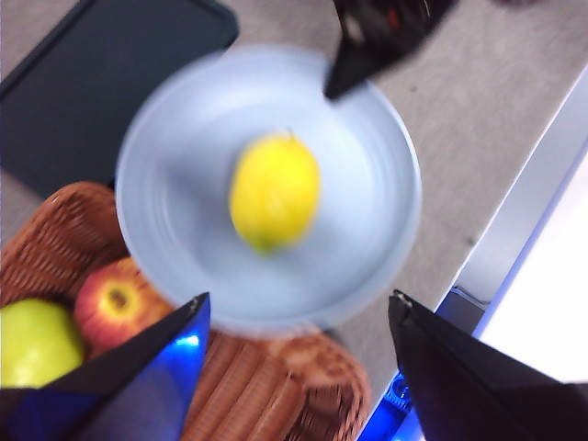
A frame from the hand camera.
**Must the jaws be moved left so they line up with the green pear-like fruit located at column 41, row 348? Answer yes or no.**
Yes

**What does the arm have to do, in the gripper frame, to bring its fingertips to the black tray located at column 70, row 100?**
Left by 0.23 meters, then up by 0.04 meters, then forward by 0.32 meters

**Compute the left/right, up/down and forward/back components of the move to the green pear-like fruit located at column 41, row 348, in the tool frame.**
Left by 0.18 meters, then down by 0.12 meters, then forward by 0.13 meters

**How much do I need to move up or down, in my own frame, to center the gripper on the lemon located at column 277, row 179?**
Up by 0.01 meters

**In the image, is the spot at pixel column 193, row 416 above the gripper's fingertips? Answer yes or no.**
No

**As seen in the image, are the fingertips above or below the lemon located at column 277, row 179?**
Below

